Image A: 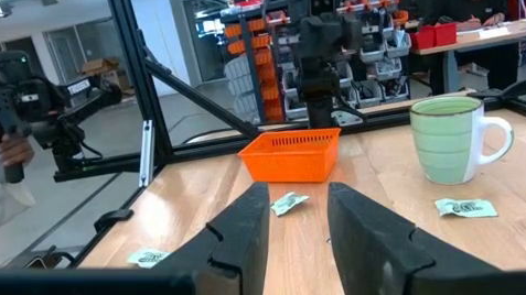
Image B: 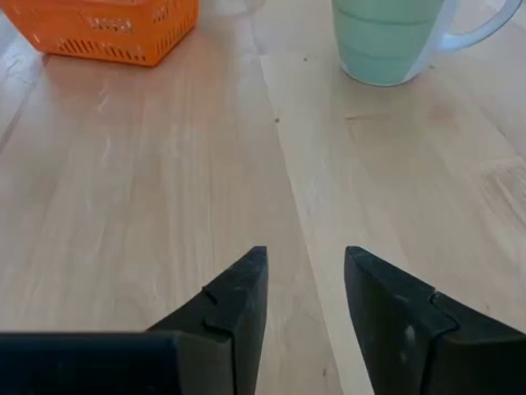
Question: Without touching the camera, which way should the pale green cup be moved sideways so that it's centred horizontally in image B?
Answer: left

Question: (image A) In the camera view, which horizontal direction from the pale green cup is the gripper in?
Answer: left

